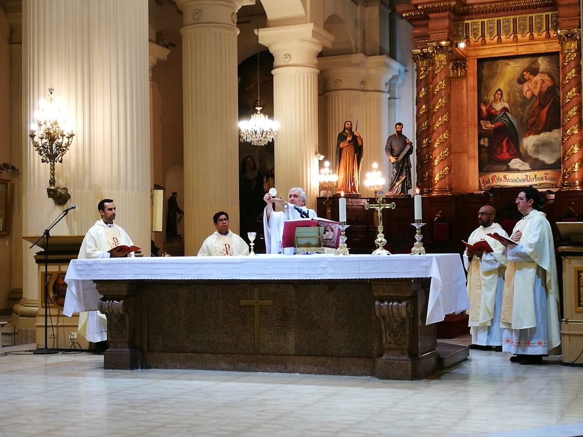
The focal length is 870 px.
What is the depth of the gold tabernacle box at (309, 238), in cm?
840.6
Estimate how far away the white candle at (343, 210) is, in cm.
798.8
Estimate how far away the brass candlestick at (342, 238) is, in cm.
810.9
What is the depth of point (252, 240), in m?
8.715
